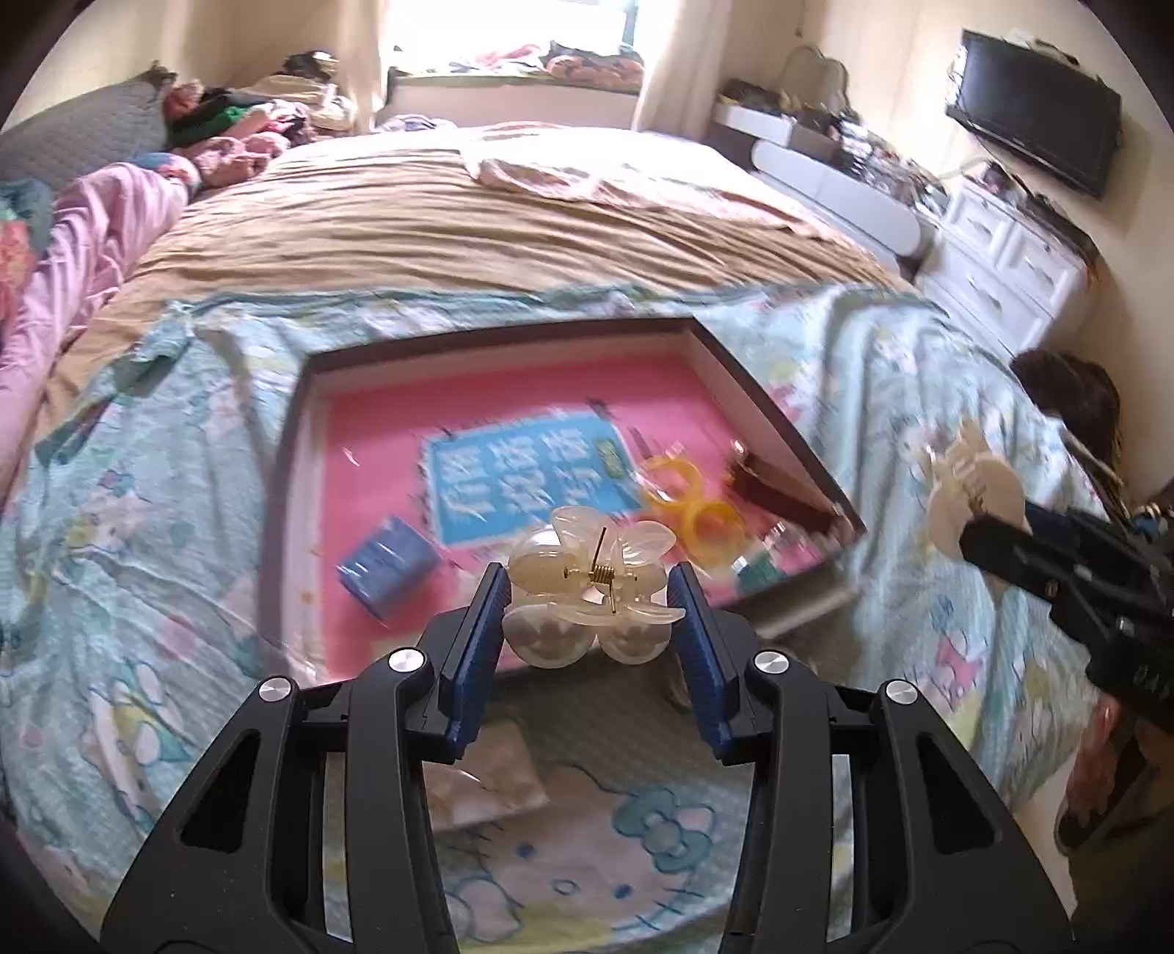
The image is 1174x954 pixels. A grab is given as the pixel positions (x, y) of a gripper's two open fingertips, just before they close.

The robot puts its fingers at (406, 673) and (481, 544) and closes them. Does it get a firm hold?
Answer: No

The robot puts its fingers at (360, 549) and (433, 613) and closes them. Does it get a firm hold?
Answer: Yes

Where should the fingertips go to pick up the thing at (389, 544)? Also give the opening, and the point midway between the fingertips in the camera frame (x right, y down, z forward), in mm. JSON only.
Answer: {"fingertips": [[349, 540], [446, 623]], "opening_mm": 71, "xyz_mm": [-93, 54, 201]}

